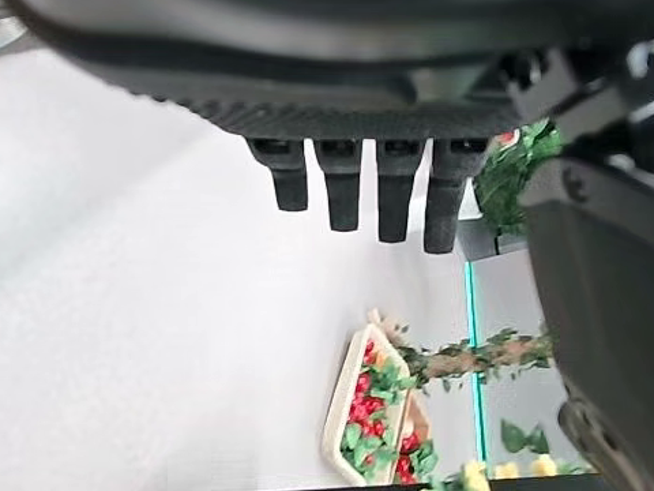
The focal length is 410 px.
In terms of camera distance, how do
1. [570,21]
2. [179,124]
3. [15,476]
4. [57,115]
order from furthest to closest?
[179,124] > [57,115] > [15,476] > [570,21]

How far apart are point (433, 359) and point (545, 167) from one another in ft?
4.663

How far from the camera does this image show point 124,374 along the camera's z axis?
2.134ft

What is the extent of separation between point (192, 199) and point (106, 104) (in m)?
0.215

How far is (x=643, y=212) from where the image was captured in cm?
5.5

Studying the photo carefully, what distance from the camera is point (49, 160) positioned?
647mm

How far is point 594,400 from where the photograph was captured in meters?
0.076

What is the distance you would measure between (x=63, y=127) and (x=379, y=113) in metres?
0.746

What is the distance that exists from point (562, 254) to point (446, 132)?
0.030 meters

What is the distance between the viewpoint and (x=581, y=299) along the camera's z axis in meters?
0.069

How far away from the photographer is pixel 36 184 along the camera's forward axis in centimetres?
62.0

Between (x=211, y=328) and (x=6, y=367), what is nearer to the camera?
(x=6, y=367)

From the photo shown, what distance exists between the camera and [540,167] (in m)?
0.066

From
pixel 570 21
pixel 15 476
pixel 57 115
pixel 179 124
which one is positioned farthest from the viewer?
pixel 179 124

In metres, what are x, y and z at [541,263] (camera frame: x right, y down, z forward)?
(0.040, 0.003, 0.073)

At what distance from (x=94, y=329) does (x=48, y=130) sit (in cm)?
29.7

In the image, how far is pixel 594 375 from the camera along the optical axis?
0.074 meters

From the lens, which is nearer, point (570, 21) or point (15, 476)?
point (570, 21)

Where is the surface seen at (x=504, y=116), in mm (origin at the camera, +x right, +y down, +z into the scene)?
(28, -20, 64)

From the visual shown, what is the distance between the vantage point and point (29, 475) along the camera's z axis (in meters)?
0.508

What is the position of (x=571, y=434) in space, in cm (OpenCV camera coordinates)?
(5.4, 4.2, 8.6)

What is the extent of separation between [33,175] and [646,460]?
728 millimetres
